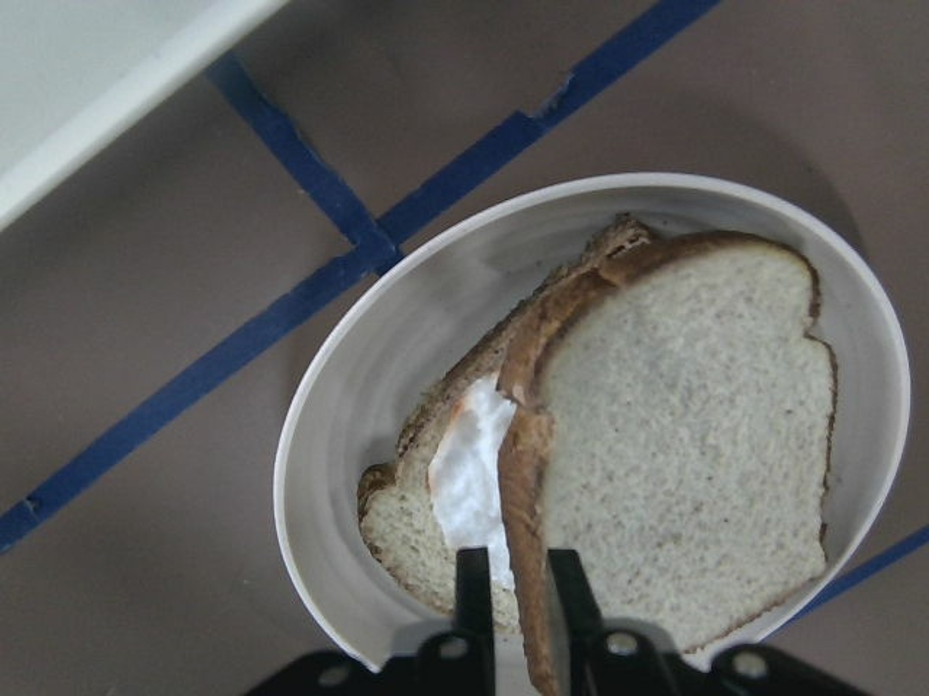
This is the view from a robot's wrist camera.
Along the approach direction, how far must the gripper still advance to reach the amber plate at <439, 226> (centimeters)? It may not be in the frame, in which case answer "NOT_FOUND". NOT_FOUND
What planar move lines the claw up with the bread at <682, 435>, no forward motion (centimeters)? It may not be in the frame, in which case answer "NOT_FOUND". Right by 4.7 cm and up by 3.1 cm.
